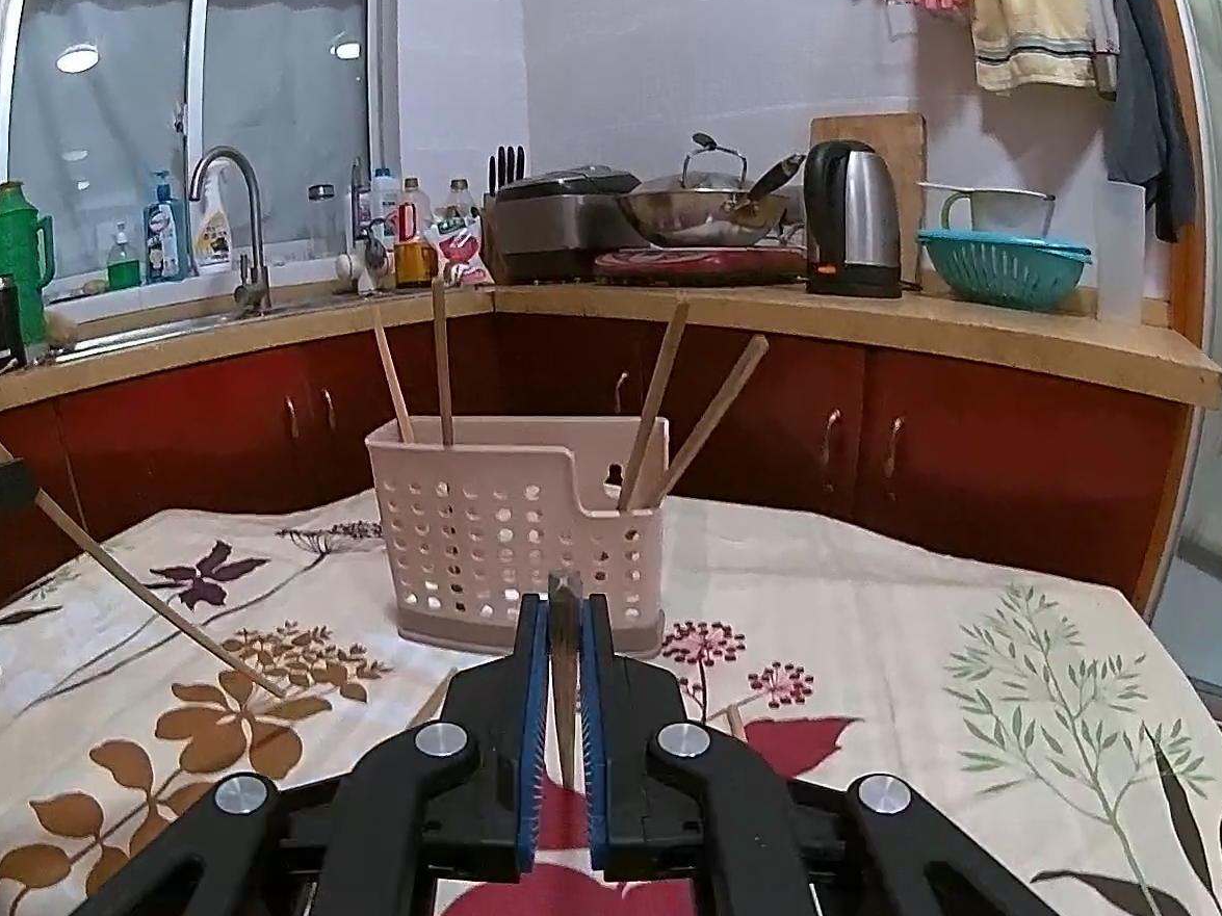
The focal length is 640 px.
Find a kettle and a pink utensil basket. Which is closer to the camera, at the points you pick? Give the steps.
Kettle: at (850, 201), depth ~ 77.6 cm
Pink utensil basket: at (509, 505), depth ~ 37.8 cm
Comparison: 37.8 < 77.6
Closer to the camera: pink utensil basket
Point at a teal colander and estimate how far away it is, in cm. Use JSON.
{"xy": [988, 266], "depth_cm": 75.6}
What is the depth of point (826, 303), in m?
0.74
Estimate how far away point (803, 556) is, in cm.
54.0
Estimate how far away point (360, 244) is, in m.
1.43
